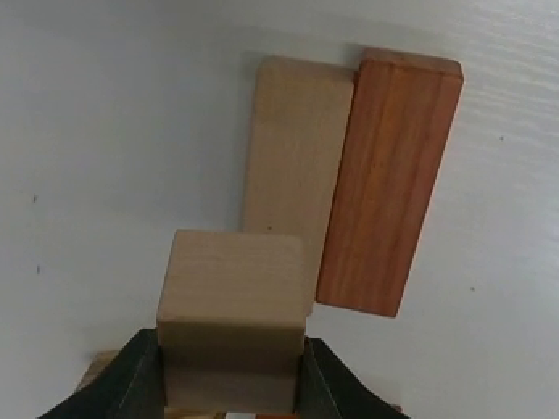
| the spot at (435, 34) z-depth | 19 cm |
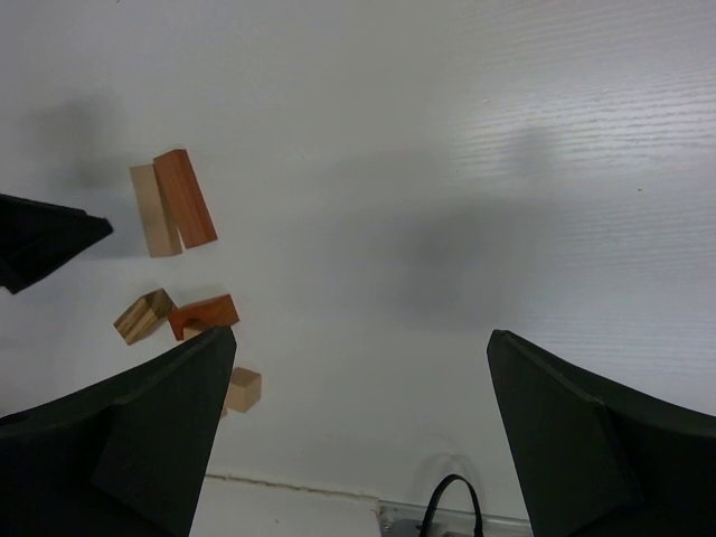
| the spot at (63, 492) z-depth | 7 cm |
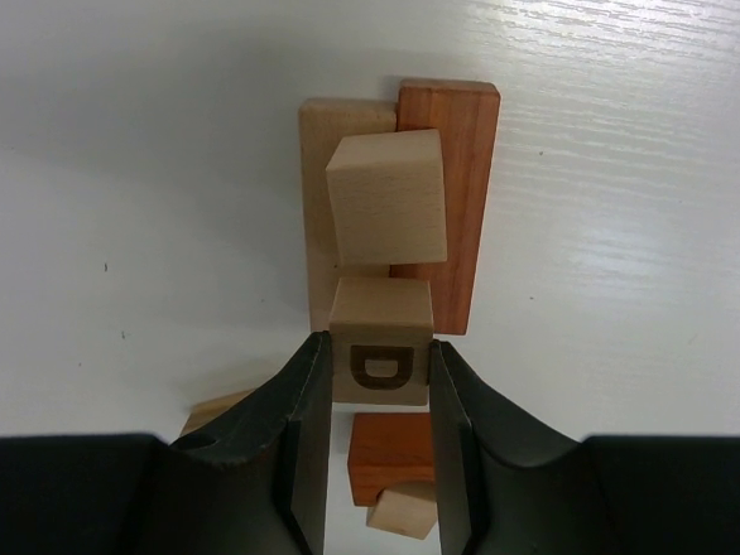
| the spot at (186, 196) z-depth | 18 cm |
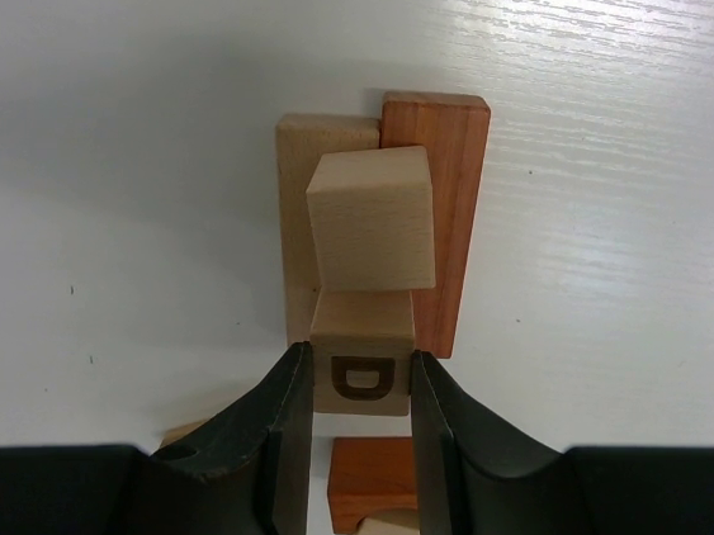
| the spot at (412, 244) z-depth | 12 cm |
